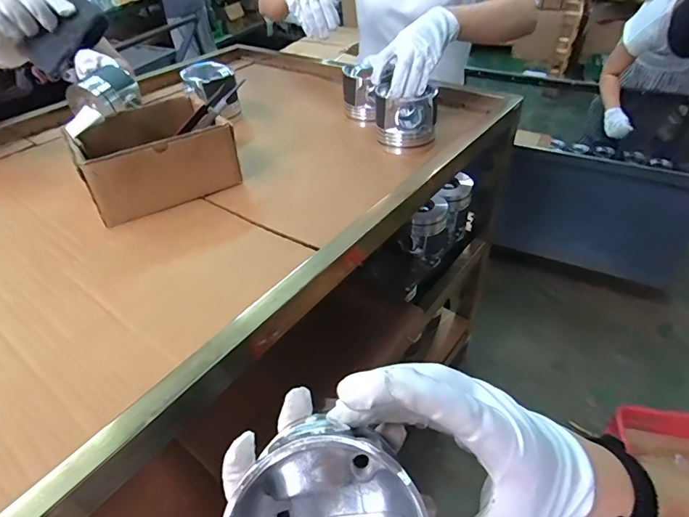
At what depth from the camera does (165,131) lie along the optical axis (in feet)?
2.23

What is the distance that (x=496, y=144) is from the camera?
83.2 centimetres

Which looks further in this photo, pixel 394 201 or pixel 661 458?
pixel 661 458

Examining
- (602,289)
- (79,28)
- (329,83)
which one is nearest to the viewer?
(79,28)

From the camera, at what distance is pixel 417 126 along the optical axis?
658 mm

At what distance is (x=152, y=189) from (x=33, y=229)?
0.17 meters

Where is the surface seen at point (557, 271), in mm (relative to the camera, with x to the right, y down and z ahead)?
(916, 58, 1904)

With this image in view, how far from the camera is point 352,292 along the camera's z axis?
27.87 inches

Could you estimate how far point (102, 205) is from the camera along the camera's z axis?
1.791ft

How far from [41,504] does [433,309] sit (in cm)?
84.1

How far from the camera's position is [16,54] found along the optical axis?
0.53m

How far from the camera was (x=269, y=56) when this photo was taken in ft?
3.42

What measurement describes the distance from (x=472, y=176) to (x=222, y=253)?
541 mm

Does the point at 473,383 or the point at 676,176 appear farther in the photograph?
the point at 676,176

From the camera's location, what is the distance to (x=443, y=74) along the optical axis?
1091 millimetres

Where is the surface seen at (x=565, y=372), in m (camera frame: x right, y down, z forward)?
(0.837, 0.430, 1.671)

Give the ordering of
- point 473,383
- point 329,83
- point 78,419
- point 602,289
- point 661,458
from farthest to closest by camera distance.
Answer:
point 602,289
point 661,458
point 329,83
point 78,419
point 473,383

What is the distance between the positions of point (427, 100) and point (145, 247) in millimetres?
439

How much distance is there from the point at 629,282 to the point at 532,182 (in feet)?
1.81

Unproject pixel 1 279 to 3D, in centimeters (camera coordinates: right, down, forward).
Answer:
(-40.5, 2.5, 50.9)

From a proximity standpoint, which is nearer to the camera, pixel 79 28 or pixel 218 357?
pixel 218 357

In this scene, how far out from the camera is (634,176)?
4.900ft

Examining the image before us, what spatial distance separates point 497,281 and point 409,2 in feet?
3.91
